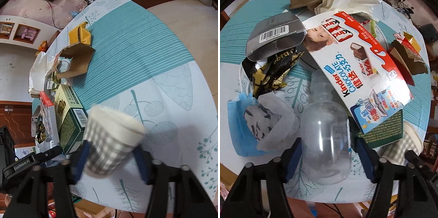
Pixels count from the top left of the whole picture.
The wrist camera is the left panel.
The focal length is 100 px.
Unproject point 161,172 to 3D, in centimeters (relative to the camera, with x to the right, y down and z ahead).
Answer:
(4.0, 4.8, 6.0)

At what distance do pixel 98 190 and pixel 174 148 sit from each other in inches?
5.92

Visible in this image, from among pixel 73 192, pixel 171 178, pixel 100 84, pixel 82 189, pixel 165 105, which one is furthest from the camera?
pixel 73 192

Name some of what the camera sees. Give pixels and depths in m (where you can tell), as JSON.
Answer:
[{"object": "checked paper cup", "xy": [110, 142]}, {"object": "desk", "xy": [169, 70], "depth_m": 0.089}]

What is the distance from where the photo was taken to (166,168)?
64 millimetres

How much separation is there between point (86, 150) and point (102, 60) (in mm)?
125

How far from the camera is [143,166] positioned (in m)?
0.073

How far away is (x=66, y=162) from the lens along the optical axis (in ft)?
0.253

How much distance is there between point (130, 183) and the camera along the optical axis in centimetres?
10.7

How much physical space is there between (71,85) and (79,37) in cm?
10.4

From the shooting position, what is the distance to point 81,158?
84 millimetres

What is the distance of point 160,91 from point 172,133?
0.142ft

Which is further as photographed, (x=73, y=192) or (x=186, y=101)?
(x=73, y=192)

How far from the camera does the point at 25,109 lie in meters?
1.694

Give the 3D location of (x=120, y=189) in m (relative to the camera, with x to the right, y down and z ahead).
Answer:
(0.016, 0.118, 0.116)

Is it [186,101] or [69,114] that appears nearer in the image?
[186,101]

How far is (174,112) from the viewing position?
86mm

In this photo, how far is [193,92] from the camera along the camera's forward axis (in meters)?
0.074
